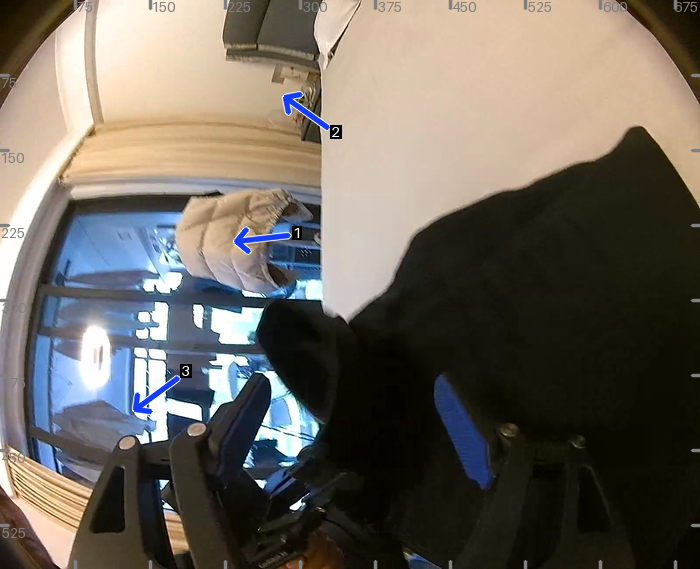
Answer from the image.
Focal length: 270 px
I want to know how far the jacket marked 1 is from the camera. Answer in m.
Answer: 1.12 m
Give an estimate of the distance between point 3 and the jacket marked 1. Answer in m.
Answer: 2.38 m
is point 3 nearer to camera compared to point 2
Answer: No
